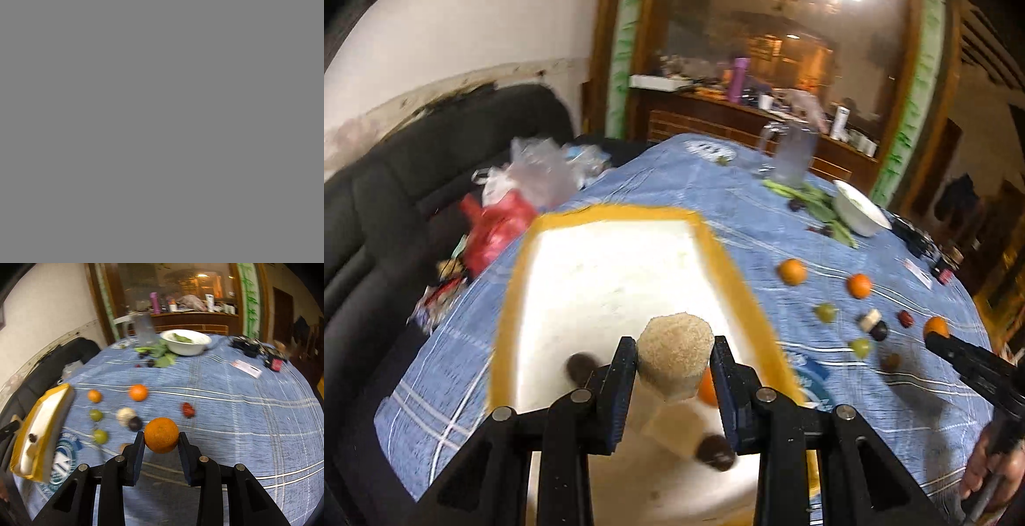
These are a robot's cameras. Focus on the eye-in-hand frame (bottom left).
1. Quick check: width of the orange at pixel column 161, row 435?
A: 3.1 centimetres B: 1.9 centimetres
A
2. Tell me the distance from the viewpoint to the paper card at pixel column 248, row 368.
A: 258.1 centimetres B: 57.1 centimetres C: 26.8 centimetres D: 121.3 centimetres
C
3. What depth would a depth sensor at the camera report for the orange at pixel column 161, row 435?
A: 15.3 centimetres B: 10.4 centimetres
B
